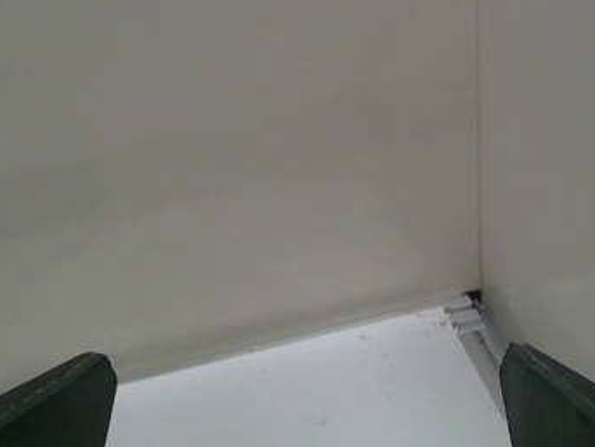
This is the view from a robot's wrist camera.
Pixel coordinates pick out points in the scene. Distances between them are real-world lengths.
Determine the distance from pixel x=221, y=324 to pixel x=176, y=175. About 8.5 inches.
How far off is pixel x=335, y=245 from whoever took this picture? Its depth is about 32.7 inches.
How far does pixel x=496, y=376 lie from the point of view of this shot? Estimated at 30.1 inches.
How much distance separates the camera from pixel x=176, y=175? The camera is 29.6 inches from pixel x=176, y=175.
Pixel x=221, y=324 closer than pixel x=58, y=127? Nope.
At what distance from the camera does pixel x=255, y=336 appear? Roughly 34.9 inches from the viewpoint.
